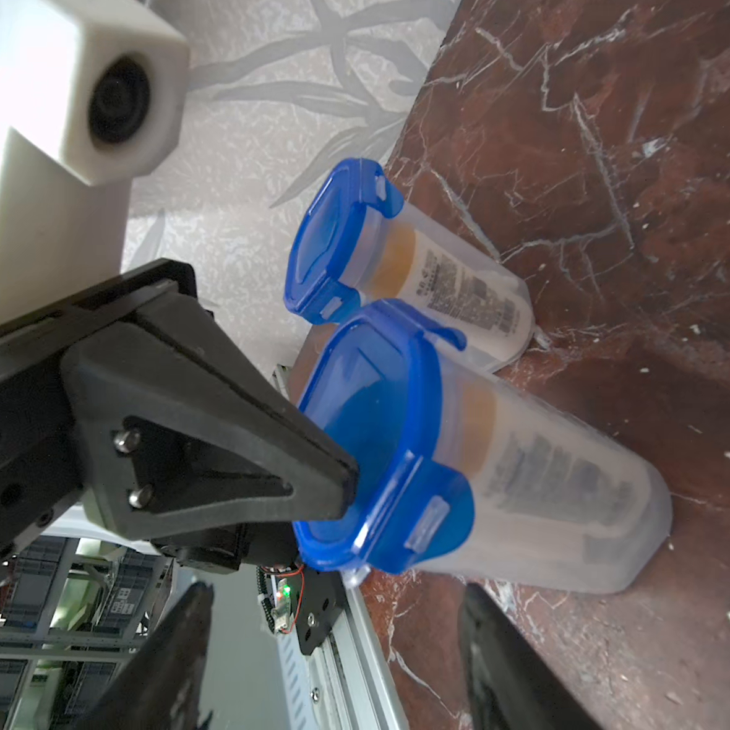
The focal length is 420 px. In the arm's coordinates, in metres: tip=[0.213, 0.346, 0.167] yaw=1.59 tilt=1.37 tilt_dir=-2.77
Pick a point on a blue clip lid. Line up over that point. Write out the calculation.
Blue clip lid: pixel (358, 190)
Spot straight below the gripper: (695, 659)
Gap right in the picture ≈ 0.004 m
Gap up in the picture ≈ 0.172 m
Picture right, in the arm's axes = (cos(yaw), sin(yaw)) = (cos(1.59), sin(1.59)) = (-0.019, 1.000)
Picture up, in the arm's axes = (-sin(yaw), cos(yaw)) = (-1.000, -0.019)
Move = gap right × picture right + gap up × picture up = 0.004 × (-0.019, 1.000) + 0.172 × (-1.000, -0.019) = (-0.172, 0.001) m
New position = tip + move = (0.213, 0.346) + (-0.172, 0.001) = (0.041, 0.347) m
Distance to move = √((-0.172)² + 0.001²) = 0.172 m
Lined up to begin with (within 0.02 m)? 0.172 ≥ 0.02, so no
